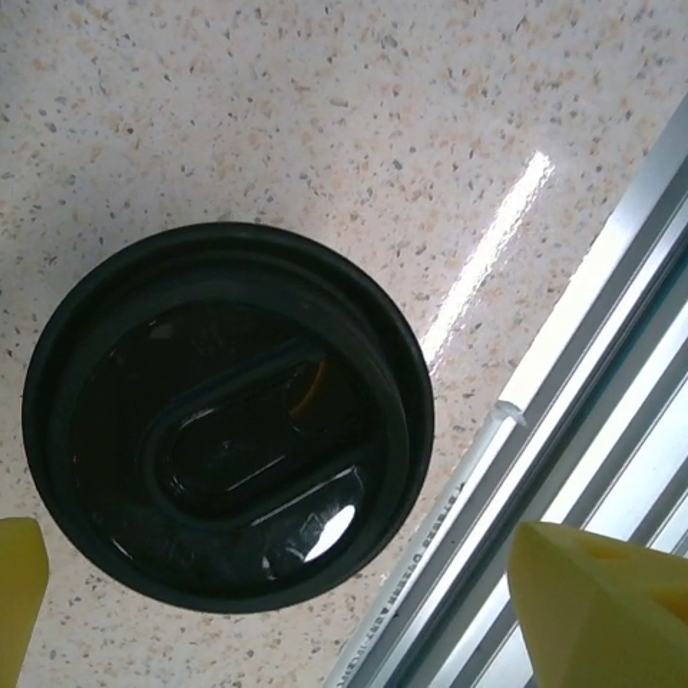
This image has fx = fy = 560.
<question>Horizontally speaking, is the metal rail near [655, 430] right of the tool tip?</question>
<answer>yes</answer>
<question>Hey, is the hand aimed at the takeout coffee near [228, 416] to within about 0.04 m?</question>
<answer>yes</answer>
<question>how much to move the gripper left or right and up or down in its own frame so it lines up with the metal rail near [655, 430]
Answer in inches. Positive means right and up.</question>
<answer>[5.9, -2.3]</answer>
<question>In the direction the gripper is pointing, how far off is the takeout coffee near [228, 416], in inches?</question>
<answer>0.9</answer>
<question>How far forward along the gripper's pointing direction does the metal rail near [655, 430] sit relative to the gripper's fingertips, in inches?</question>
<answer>4.5</answer>
